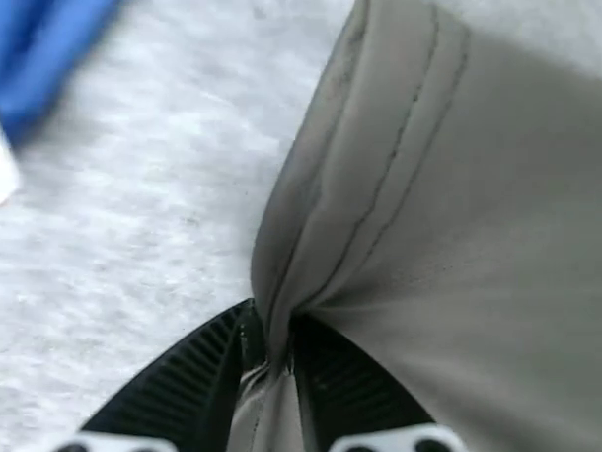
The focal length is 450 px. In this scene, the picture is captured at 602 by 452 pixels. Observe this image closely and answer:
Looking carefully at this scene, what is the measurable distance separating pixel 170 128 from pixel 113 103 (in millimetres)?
12

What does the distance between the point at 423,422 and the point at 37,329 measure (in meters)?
0.106

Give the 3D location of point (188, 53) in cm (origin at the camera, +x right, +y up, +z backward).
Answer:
(-2.2, 3.4, -8.8)

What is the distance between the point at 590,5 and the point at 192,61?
0.254 feet

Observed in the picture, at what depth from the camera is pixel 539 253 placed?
0.116m

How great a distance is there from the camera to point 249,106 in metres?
0.094

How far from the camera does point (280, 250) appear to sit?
113 mm

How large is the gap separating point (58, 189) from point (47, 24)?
0.036 meters

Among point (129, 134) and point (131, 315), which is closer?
point (129, 134)

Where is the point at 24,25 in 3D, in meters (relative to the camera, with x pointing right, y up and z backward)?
(-0.053, 0.039, -0.084)

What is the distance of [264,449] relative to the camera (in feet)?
0.433

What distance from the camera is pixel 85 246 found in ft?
0.365

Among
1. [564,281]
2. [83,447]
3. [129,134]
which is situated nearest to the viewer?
[83,447]

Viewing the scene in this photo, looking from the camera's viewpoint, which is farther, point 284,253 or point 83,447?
point 284,253

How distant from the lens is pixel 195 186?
0.341ft

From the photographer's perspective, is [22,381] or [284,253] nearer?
[284,253]

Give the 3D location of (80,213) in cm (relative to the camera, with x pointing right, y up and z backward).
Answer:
(-5.3, 0.3, -10.6)

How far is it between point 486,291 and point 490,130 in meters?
0.042

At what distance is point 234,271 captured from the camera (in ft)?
0.384

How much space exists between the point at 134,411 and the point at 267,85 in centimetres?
6.9

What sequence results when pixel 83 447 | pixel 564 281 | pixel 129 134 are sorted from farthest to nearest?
1. pixel 564 281
2. pixel 129 134
3. pixel 83 447

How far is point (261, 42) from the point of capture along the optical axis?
0.088 m

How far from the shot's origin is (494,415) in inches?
5.12
